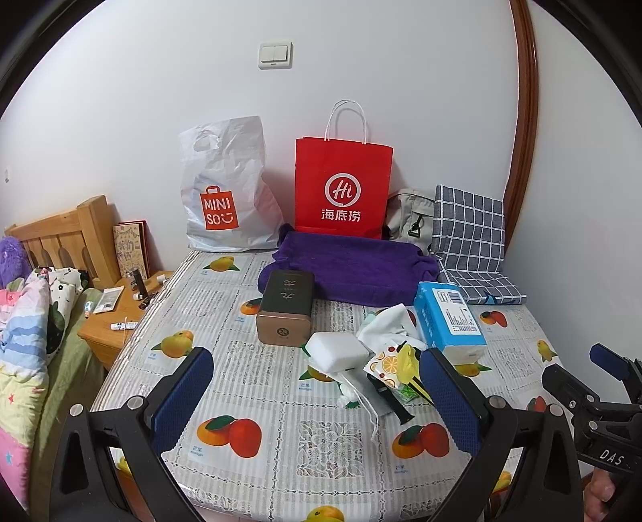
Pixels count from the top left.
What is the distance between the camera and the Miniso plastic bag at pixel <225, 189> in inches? 18.4
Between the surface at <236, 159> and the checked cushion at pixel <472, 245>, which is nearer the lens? surface at <236, 159>
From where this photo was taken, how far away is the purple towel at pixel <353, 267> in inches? 22.3
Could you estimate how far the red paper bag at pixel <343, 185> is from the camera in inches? 21.7
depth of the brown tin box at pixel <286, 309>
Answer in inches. 14.0
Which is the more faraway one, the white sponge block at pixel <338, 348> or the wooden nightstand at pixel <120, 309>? wooden nightstand
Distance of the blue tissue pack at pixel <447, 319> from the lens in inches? 14.2
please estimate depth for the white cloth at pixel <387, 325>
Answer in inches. 14.4
